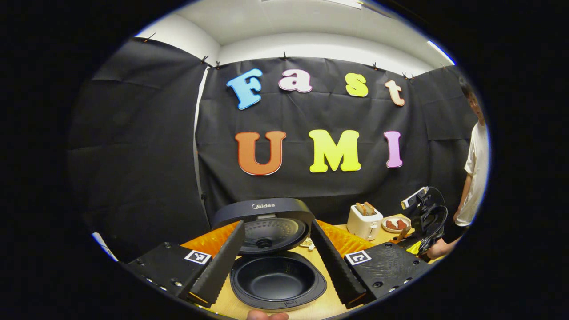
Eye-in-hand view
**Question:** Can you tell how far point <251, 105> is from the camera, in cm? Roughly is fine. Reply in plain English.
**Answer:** From the viewpoint of this photo, point <251, 105> is 85 cm away.

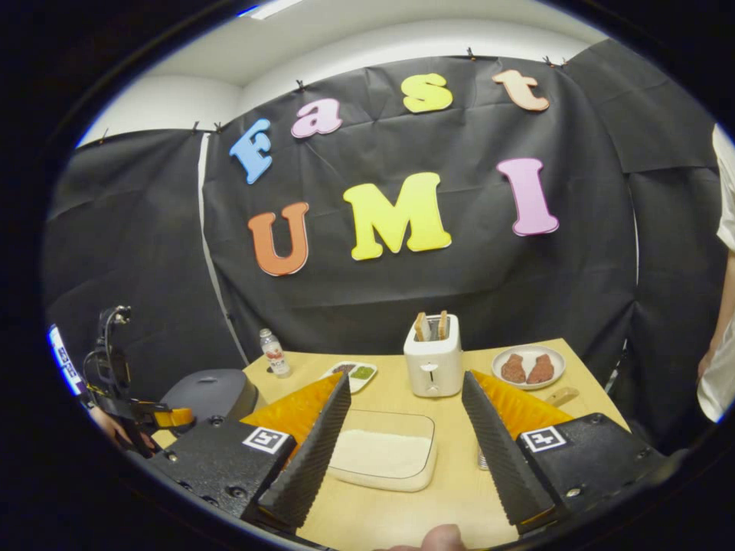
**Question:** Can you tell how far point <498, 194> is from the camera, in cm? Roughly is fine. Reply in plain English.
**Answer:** From the viewpoint of this photo, point <498, 194> is 71 cm away.

